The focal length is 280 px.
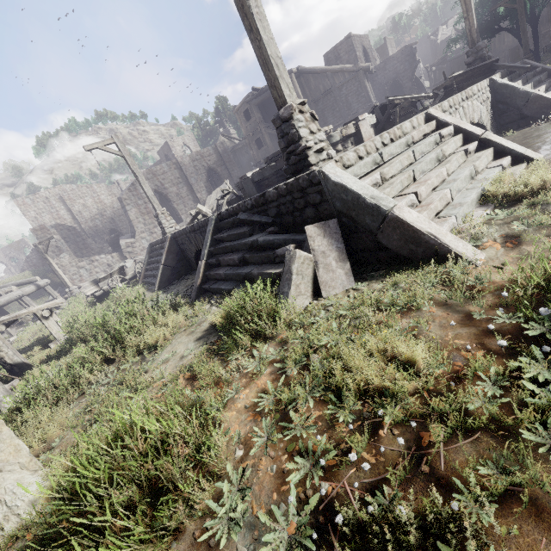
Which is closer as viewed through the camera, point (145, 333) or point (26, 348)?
point (145, 333)

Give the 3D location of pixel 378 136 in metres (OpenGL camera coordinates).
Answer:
(1.85, 2.50, -4.95)

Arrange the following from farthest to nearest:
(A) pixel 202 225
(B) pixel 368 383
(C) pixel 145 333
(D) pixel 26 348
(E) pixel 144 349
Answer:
(D) pixel 26 348, (A) pixel 202 225, (C) pixel 145 333, (E) pixel 144 349, (B) pixel 368 383

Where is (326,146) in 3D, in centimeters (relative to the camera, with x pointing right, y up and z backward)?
(95, 239, -511)

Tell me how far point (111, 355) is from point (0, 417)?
5.84 ft

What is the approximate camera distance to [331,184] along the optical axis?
158 inches

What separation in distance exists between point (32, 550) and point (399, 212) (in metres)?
4.92

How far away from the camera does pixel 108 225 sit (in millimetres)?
42250

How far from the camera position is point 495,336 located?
87.1 inches

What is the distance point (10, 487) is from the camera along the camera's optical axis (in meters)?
2.64

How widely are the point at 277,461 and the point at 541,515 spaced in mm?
1431

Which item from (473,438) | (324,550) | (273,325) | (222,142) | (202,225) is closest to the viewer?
(324,550)

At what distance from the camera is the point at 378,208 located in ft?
12.1

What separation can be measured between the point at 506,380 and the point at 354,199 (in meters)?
2.75

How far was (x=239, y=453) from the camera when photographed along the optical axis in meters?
2.20

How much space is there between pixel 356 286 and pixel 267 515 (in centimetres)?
274

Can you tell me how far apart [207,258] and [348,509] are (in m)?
6.11

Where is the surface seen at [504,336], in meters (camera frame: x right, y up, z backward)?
(1.82, -0.48, -2.20)

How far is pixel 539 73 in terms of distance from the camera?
9.50 m

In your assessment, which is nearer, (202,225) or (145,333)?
(145,333)

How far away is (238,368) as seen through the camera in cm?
331

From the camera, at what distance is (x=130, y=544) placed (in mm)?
1521
